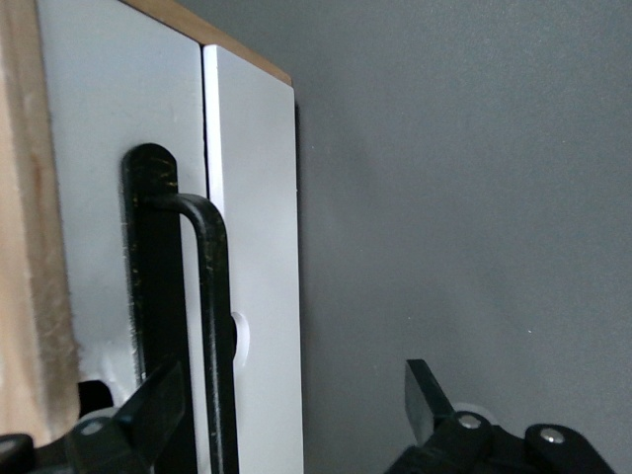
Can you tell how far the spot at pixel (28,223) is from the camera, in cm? 11.6 cm
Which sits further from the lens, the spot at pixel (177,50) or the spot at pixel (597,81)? The spot at pixel (597,81)
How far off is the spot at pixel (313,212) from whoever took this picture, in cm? 30.7 cm
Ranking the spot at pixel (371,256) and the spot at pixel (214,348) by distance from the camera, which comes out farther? The spot at pixel (371,256)
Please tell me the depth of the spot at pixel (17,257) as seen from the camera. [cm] 11.6 cm
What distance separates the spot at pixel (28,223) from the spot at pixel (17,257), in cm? 1.1 cm
